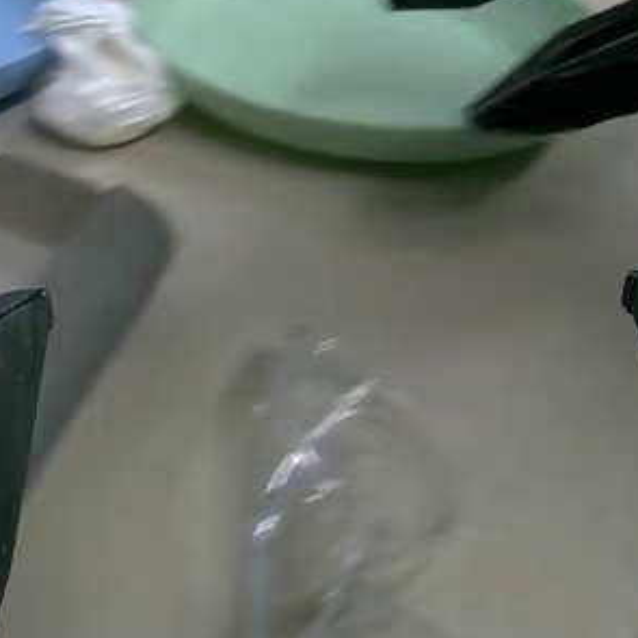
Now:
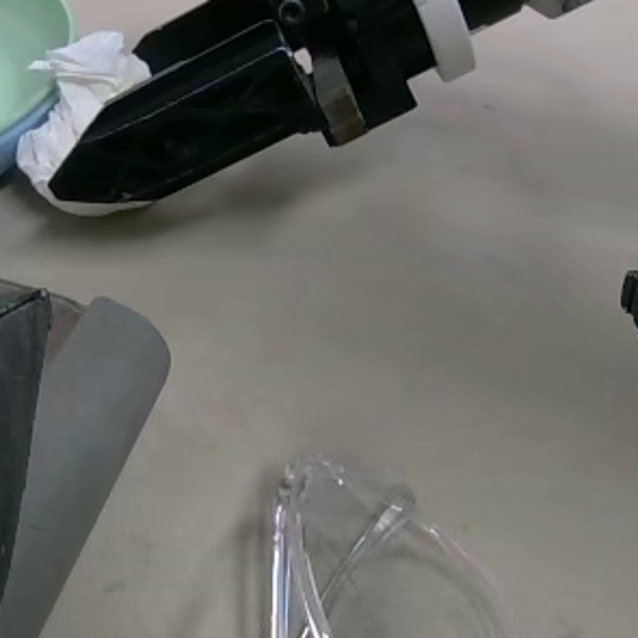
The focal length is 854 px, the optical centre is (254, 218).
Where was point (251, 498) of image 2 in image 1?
[237, 373]
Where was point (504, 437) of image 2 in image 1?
[464, 344]
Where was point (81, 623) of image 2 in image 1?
[82, 457]
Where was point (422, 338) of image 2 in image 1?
[397, 260]
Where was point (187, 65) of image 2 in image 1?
moved
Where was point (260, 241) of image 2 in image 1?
[255, 170]
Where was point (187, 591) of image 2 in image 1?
[176, 439]
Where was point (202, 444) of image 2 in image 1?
[194, 328]
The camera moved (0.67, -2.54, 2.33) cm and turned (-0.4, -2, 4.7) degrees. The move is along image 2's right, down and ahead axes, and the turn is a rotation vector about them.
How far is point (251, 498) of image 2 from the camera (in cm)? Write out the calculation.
Match in image 1: (237, 373)
Lens distortion: small
Without the rotation = (237, 373) rotated by (0.4, 2, -4.7) degrees = (279, 367)
Shift in y = 367 - 498 = -131 px
Pixels from centre = 367 - 218 = 149 px
Depth = (focal length * move down - pixels from centre * move ahead) / shift = (854 * (-2.54) - 149 * 2.33) / (-131) = (-2169.16 - 347.17) / (-131) = -2516.33 / (-131) = 19.2 cm
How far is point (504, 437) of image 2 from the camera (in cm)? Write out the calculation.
Match in image 1: (464, 344)
Lens distortion: small
Without the rotation = (464, 344) rotated by (0.4, 2, -4.7) degrees = (505, 320)
Shift in y = 320 - 437 = -117 px
Pixels from centre = 320 - 218 = 102 px
Depth = (focal length * move down - pixels from centre * move ahead) / shift = (854 * (-2.54) - 102 * 2.33) / (-117) = (-2169.16 - 237.66) / (-117) = -2406.82 / (-117) = 20.6 cm
